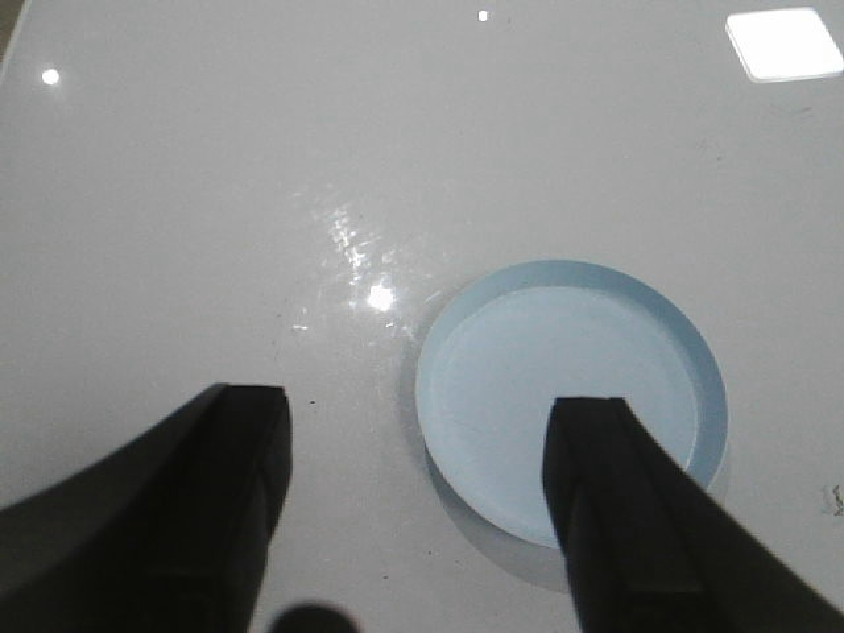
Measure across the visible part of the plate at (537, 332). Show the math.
Actual size ≈ 18.5 cm
Edges: (429, 448), (702, 338)
Size in the image = √((702 - 429)² + (448 - 338)²) = 294 px
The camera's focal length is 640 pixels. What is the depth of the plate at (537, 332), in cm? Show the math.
Depth = focal length × actual size / size in the image = 640 × 18.5 / 294 = 40.3 cm
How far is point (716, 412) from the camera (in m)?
0.39
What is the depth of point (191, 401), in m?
0.10
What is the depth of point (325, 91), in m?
0.56
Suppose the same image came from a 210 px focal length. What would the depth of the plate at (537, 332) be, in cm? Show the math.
Depth = focal length × actual size / size in the image = 210 × 18.5 / 294 = 13.2 cm
